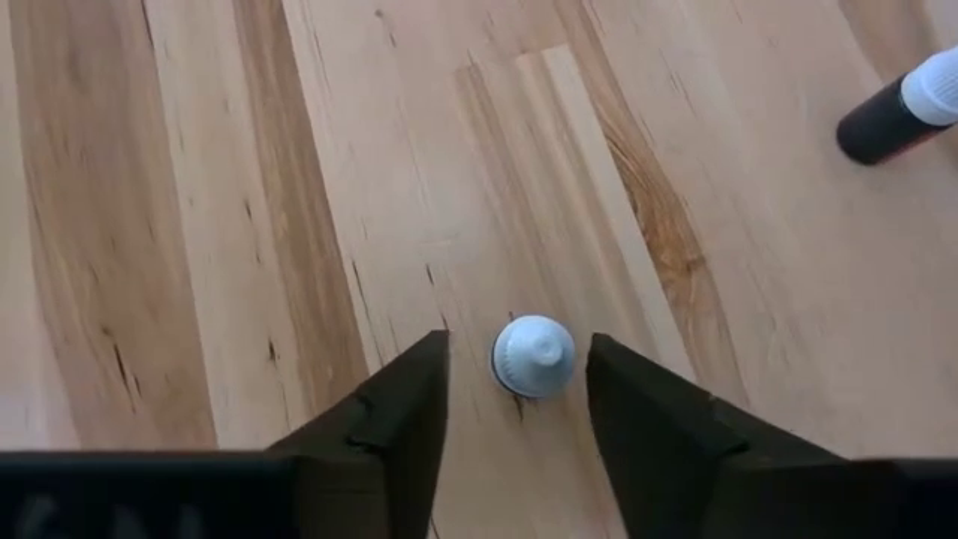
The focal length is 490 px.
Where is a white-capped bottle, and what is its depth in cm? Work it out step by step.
Pixel: (533, 357)
Opposite edges: (532, 315), (532, 399)
Size in pixels = 399 - 315 = 84 px
Actual size: about 1.8 cm
Depth = focal length * actual size / size in pixels = 490 * 1.8 / 84 = 10.5 cm
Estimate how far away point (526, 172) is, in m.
0.16
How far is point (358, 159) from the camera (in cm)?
15.8
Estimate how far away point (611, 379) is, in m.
0.09
